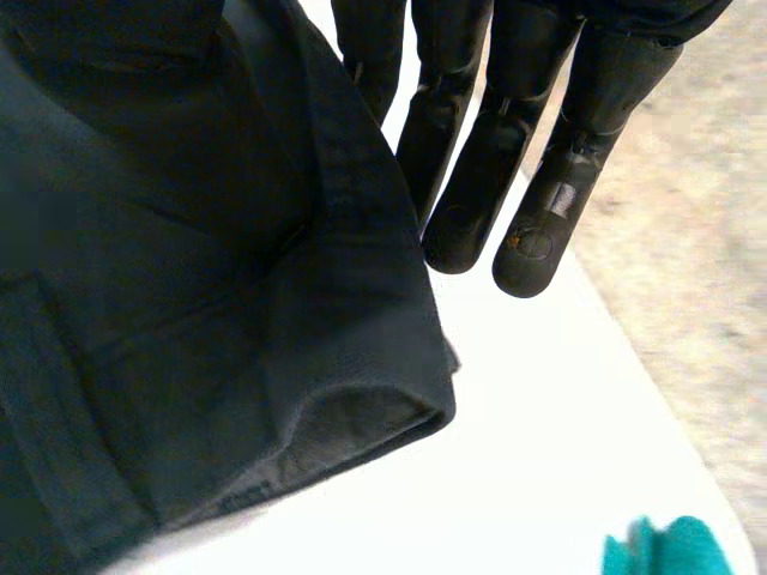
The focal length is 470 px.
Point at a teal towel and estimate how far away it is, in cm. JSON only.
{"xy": [683, 550], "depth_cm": 33.9}
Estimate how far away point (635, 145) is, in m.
0.570
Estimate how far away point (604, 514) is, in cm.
36.3
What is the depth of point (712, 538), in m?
0.351
